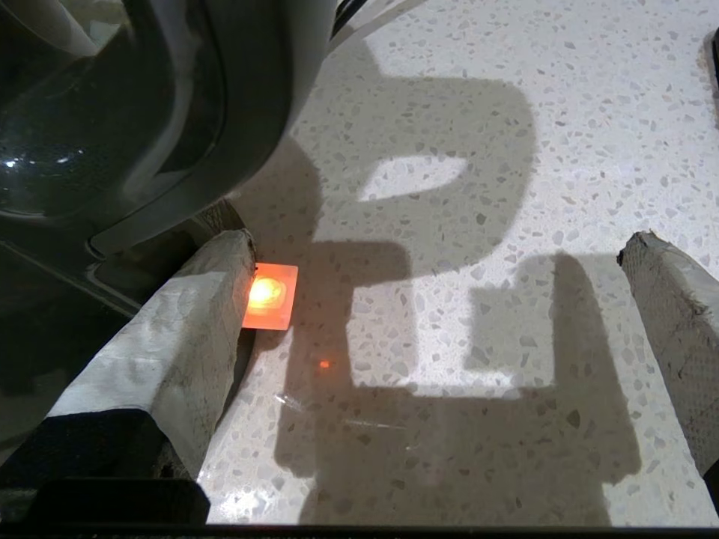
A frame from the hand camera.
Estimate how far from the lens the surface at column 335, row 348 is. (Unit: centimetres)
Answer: I'd estimate 15.6 centimetres.
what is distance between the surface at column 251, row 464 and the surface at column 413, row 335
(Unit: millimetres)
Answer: About 62 millimetres.
